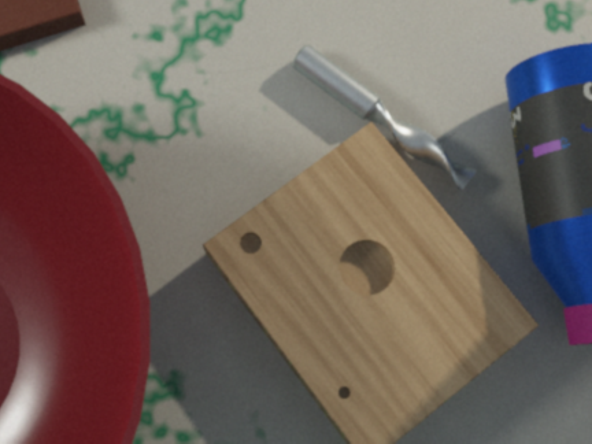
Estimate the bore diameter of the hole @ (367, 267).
2 centimetres.
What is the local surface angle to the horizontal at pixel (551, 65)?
38 deg.
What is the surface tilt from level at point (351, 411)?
0 deg.
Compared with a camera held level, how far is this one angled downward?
78 deg.
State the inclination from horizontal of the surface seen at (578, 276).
54 deg.
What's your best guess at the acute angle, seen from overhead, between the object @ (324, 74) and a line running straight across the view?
38 deg.
